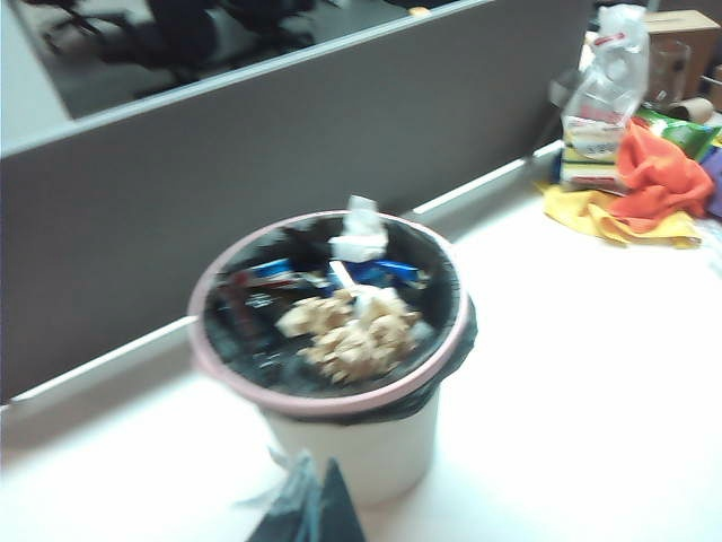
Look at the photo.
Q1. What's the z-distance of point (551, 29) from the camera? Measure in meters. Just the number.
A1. 0.875

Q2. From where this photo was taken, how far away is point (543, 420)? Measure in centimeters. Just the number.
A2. 64.2

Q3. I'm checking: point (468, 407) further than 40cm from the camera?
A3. Yes

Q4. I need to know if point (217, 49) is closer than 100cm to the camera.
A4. No

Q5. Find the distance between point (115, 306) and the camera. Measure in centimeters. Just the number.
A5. 70.5

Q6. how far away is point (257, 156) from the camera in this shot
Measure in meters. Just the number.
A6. 0.698

